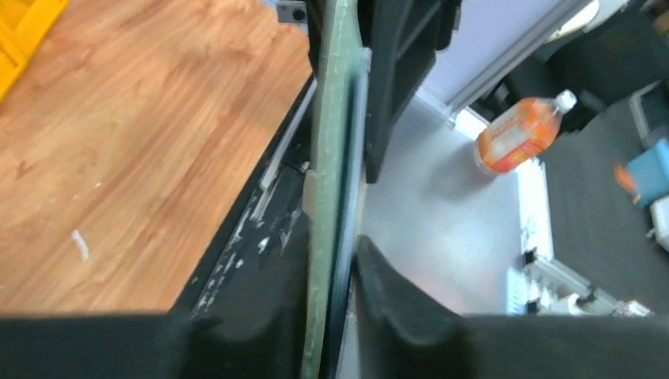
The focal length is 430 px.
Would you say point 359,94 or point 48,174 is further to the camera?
point 48,174

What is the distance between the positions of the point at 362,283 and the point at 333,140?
3.4 centimetres

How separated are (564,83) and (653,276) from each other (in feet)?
5.140

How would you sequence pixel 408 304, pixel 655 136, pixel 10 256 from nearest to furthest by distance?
pixel 408 304, pixel 10 256, pixel 655 136

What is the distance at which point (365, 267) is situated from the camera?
0.107 meters

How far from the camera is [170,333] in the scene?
0.110 ft

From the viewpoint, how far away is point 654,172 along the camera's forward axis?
3359 mm

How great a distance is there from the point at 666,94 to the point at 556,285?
4.615 m

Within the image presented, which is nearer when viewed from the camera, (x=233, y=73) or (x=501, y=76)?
(x=233, y=73)

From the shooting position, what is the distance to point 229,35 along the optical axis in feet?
2.268

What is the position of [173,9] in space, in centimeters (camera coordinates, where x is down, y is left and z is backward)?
(-27.7, 24.8, -65.3)

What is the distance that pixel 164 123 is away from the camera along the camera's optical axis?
0.549 meters

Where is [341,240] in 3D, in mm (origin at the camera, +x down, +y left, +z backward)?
(12, -2, -101)

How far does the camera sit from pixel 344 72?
86mm

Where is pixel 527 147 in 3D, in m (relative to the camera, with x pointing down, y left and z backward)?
(-0.080, -0.368, -0.816)

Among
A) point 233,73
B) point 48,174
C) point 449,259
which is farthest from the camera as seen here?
point 449,259

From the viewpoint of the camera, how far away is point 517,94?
2.167m

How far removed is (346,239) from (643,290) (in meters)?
3.311

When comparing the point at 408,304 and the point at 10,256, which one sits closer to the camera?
the point at 408,304

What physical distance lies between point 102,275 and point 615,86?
8.064ft

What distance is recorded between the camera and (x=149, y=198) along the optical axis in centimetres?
49.1

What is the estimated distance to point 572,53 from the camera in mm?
2405

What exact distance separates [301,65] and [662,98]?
15.889ft
